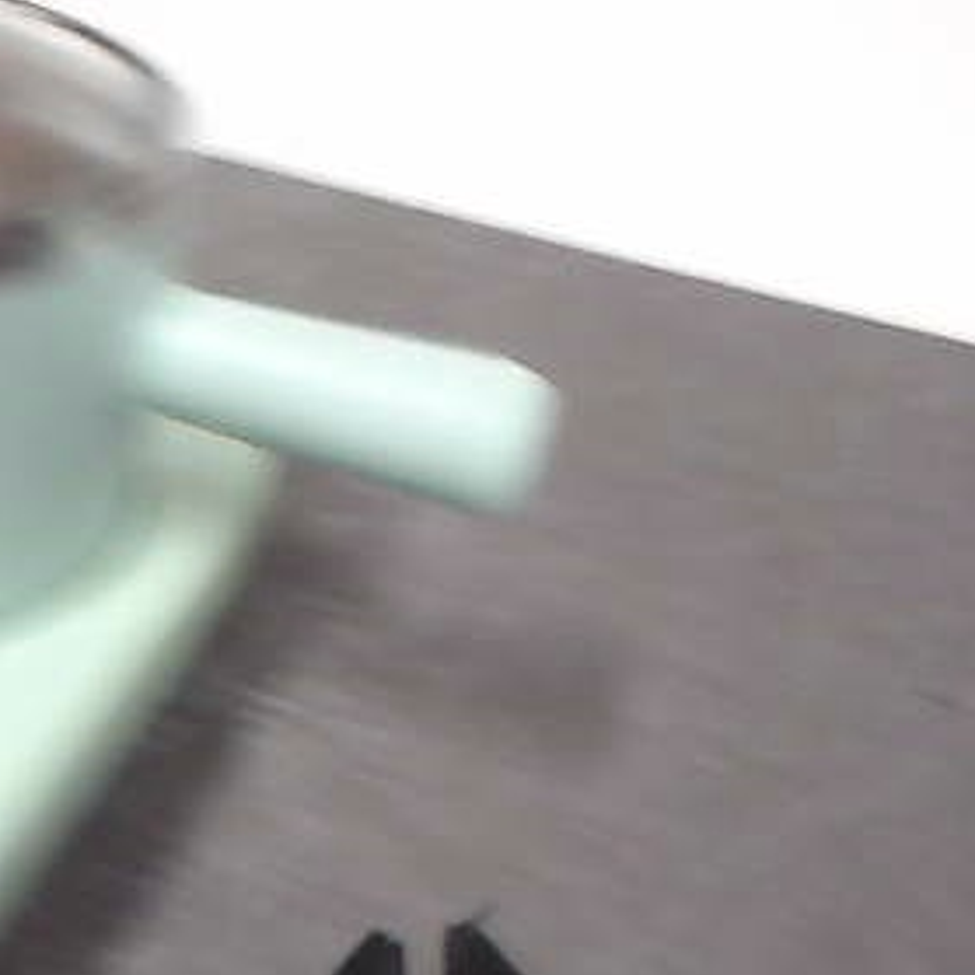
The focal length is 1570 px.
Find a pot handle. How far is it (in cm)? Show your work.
Location: (445, 421)
Edges: (133, 357), (547, 445)
Span in pixels = sqrt((547 - 133)**2 + (445 - 357)**2) = 423 px
Real span ~ 8.4 cm
Distance from the camera = focal length * real span / span in pixels = 1570 * 8.4 / 423 = 31.2 cm
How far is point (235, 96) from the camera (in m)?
0.718
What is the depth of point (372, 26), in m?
0.690
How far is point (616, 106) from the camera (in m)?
0.684
